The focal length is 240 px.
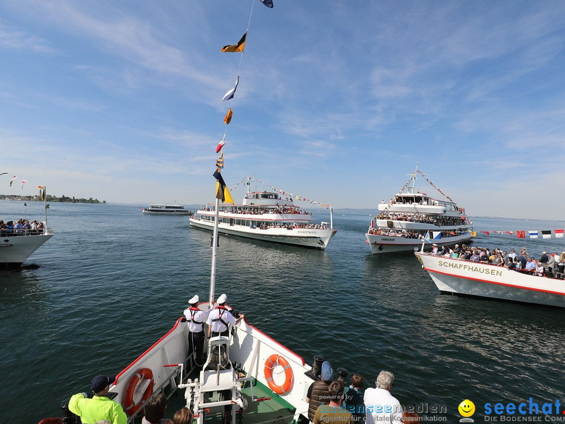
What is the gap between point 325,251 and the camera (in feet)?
110

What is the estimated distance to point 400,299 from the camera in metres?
16.2

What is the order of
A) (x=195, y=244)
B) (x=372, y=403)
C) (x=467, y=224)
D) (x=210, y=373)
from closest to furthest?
(x=372, y=403) → (x=210, y=373) → (x=195, y=244) → (x=467, y=224)

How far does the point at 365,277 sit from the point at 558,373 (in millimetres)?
12780

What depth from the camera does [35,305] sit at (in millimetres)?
12559

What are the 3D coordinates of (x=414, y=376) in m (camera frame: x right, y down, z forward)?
(4.52, 5.69, 8.36)

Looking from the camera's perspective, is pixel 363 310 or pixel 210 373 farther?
pixel 363 310

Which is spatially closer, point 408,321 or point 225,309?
point 225,309

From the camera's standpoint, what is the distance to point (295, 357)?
6022 mm

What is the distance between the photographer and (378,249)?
3179 centimetres

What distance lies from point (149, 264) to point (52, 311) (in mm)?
10501

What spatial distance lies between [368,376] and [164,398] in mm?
7117

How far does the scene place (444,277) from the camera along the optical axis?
16480 millimetres

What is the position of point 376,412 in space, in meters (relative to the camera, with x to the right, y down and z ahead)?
(1.67, 3.57, 4.28)

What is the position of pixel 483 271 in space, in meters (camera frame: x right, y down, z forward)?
(12.14, 3.64, 14.79)

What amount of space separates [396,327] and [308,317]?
436cm

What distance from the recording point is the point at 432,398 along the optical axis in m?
7.36

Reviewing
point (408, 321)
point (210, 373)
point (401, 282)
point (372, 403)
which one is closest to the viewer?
point (372, 403)

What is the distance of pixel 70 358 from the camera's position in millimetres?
8418

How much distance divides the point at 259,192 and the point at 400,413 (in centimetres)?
3800

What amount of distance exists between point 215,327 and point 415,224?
35333 mm

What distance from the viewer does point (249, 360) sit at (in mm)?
7098

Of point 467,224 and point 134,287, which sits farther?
point 467,224
